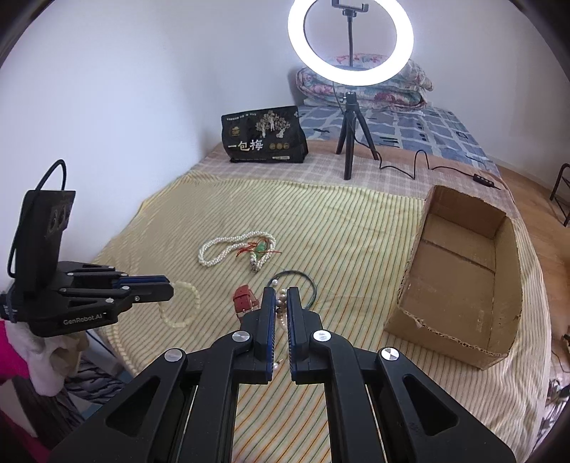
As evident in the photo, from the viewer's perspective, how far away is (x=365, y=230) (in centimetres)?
34.5

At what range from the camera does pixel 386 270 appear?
28.2 cm

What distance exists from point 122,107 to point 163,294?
0.533 meters

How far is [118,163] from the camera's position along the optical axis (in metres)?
0.432

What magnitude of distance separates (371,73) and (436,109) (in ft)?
3.999

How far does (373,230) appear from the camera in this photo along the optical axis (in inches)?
13.41

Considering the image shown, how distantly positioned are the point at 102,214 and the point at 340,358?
60.9cm

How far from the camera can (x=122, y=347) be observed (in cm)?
25.2

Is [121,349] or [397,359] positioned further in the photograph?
[121,349]

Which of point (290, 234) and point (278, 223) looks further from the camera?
point (278, 223)

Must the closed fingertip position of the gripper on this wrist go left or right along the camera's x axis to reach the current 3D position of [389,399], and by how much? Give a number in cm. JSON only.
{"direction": "right", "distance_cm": 3.3}

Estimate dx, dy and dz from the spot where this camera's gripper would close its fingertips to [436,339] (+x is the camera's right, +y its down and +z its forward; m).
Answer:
(0.154, 0.065, 0.030)

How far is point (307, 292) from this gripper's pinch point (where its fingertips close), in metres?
0.164

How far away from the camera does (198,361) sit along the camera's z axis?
2.69 inches

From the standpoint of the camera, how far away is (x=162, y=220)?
46.7 centimetres

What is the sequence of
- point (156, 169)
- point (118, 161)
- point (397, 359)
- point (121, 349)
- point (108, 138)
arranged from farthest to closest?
point (156, 169), point (118, 161), point (108, 138), point (121, 349), point (397, 359)

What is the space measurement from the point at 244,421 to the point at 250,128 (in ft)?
2.046

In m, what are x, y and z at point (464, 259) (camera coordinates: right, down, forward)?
(0.288, 0.036, 0.252)

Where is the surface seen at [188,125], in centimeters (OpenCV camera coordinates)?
(-29.6, -36.1, 60.1)

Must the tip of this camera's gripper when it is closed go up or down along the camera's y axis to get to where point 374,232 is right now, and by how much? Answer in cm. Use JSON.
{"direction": "up", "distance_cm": 4.4}

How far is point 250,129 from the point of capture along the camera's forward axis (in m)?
0.547

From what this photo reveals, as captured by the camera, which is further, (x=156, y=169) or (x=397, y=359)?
(x=156, y=169)

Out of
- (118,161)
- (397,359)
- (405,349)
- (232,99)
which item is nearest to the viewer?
(397,359)

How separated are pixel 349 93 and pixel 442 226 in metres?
0.337

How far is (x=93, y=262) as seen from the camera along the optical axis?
40.7cm

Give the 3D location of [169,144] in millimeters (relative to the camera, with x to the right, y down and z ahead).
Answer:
(-335, -281, 561)

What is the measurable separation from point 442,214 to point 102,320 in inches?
18.89
